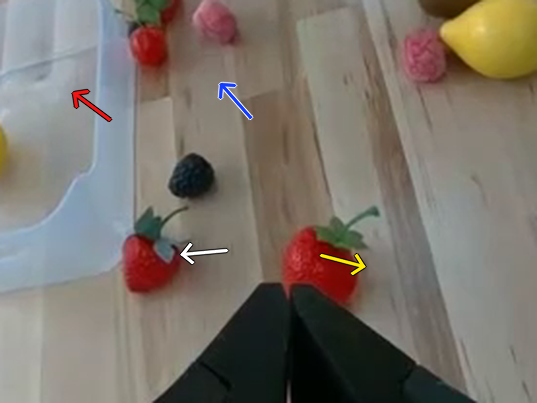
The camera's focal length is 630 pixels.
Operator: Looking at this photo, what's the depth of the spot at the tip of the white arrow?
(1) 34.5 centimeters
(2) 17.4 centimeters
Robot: 1
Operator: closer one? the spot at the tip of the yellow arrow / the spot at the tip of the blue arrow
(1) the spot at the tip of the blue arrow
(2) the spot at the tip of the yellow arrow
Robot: 2
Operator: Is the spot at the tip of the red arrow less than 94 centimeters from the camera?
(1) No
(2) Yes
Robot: 2
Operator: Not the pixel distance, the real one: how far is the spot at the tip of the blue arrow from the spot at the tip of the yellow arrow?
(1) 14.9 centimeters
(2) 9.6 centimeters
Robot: 1
